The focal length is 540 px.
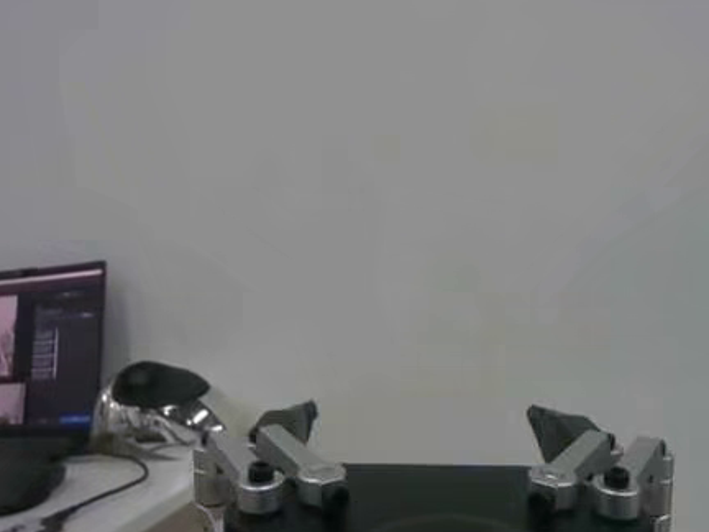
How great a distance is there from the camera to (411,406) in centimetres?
67.4

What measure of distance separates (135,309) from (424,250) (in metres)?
0.429

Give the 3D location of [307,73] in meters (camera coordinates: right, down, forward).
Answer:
(-0.062, -0.261, 0.746)

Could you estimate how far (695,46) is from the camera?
1.965 ft

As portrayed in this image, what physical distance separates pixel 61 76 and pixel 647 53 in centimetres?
83.4

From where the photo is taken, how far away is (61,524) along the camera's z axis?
459 millimetres

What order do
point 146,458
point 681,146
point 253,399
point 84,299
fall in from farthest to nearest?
point 84,299
point 253,399
point 146,458
point 681,146

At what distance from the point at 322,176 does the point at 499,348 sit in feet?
1.054

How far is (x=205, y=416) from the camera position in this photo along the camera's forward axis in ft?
2.250

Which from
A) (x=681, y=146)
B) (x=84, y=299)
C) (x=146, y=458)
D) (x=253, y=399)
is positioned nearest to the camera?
(x=681, y=146)

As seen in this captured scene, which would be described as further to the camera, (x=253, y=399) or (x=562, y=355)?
(x=253, y=399)

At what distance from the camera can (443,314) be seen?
2.191 ft

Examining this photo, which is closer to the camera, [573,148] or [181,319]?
[573,148]

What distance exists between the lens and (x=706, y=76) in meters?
0.593

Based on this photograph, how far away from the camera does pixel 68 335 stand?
0.803 m

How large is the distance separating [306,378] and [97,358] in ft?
0.997

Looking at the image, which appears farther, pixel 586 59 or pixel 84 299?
pixel 84 299

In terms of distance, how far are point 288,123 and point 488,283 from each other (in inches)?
13.60

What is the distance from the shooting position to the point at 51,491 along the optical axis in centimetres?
56.4

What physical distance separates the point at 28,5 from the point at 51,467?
2.352ft

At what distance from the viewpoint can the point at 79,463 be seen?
2.187 ft

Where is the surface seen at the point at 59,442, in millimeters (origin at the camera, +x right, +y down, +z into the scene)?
(-386, 233, 737)

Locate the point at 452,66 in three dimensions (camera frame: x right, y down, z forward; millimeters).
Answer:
(126, -254, 686)
